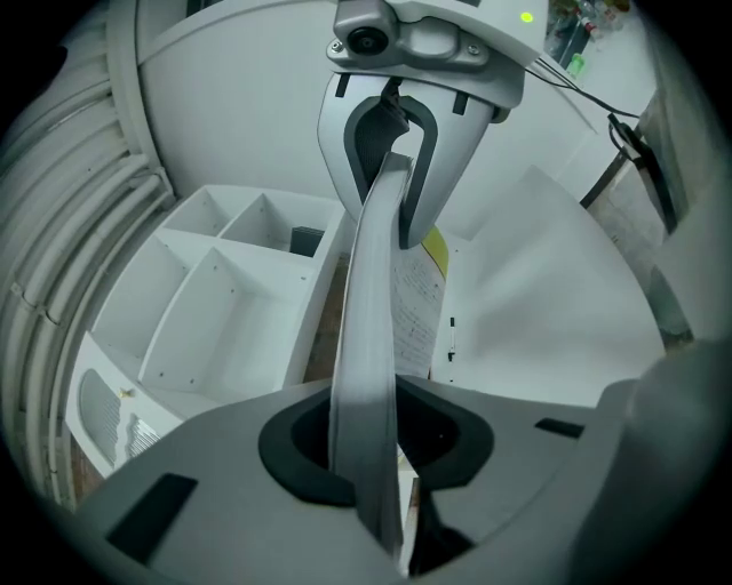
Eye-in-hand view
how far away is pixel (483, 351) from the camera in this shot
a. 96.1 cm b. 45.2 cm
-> b. 45.2 cm
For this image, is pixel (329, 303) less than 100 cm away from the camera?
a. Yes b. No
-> a. Yes
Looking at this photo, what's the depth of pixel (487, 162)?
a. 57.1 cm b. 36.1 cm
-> a. 57.1 cm
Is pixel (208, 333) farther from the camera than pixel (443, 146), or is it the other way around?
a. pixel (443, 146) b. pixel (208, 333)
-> b. pixel (208, 333)
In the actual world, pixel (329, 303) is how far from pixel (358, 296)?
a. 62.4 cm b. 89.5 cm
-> a. 62.4 cm
